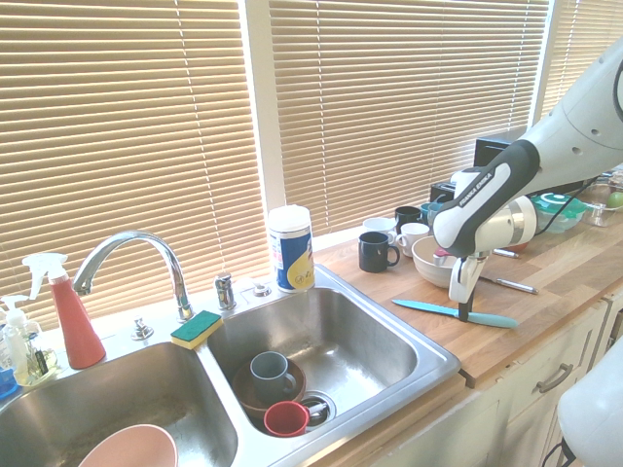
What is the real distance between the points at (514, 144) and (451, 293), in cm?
34.6
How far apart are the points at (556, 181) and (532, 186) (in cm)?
2.7
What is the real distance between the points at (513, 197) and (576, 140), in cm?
10.7
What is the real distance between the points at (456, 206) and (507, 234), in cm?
10.6
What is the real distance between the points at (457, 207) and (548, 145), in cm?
17.1
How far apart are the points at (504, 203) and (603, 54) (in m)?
0.209
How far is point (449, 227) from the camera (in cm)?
65.0
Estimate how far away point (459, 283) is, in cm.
75.5
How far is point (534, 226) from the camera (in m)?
0.658
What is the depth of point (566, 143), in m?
0.473
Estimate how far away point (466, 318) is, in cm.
85.8
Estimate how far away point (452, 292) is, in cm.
76.9
